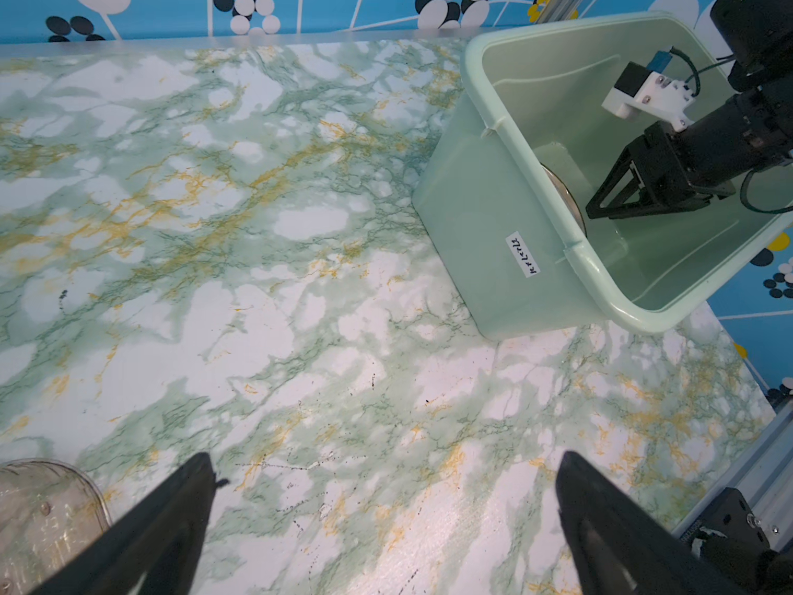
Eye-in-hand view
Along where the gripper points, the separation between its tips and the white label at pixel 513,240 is 22cm.
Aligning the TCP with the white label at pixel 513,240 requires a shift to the right.
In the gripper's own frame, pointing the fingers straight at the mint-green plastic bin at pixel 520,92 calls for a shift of 15cm right and 8cm up.
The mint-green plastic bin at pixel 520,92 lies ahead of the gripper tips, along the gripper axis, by 35cm.
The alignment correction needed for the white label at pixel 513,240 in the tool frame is 12cm right and 3cm down.
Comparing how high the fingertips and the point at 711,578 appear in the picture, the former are higher.
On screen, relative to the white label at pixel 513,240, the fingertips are lower.
